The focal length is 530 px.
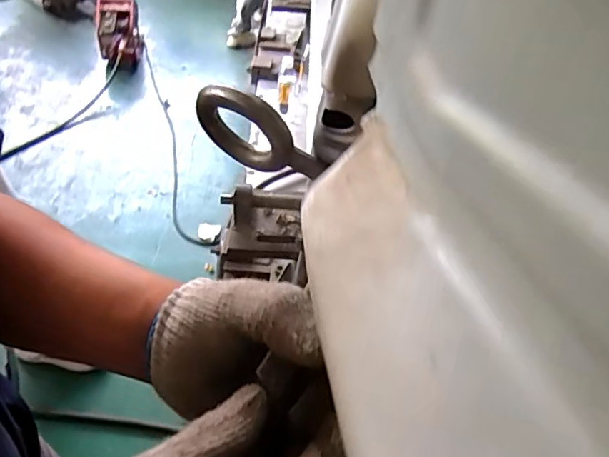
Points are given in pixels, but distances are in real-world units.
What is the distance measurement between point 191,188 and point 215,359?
2021 mm

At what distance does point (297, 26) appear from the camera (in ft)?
7.18

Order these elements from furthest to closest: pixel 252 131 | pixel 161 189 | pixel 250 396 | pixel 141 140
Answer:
pixel 141 140
pixel 161 189
pixel 252 131
pixel 250 396

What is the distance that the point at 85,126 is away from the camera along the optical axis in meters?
2.48

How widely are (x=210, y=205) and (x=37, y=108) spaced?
1.10 metres

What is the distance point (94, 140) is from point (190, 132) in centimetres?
45.8

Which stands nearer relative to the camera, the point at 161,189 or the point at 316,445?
the point at 316,445

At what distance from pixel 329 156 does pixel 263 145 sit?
1320mm

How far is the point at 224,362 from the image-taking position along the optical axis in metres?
0.28

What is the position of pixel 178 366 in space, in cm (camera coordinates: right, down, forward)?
(-7.2, 7.9, 29.8)

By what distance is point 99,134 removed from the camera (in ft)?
8.20

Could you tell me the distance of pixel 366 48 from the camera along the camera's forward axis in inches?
8.32

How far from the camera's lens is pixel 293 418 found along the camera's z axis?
24.8 centimetres

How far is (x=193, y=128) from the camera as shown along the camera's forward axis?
8.097 ft

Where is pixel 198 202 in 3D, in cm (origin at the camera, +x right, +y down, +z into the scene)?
(-44.6, -10.9, 219.6)

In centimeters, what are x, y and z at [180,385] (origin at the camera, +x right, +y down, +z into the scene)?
(-7.2, 9.1, 30.2)

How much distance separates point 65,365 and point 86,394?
5.59 inches

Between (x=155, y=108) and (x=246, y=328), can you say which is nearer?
(x=246, y=328)

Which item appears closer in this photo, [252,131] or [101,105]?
[252,131]

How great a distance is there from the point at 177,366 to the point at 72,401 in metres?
1.36

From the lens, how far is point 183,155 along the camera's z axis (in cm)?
240.4

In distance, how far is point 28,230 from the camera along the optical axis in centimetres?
37.3

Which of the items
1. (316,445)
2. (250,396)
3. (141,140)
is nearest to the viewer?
(316,445)
